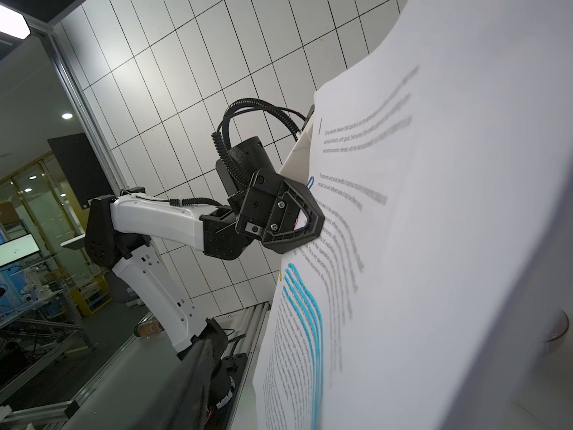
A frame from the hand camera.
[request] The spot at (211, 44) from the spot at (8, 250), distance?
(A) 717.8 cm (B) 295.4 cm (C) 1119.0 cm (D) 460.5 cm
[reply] B
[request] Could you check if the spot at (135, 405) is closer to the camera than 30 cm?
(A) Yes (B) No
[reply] B
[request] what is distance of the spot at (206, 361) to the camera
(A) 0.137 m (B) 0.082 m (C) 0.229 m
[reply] B
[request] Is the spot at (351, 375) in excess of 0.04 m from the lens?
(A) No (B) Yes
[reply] B
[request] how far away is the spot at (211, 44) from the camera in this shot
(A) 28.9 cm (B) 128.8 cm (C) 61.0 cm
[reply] C
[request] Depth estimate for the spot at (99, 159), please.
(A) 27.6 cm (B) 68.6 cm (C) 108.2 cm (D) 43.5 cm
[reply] B
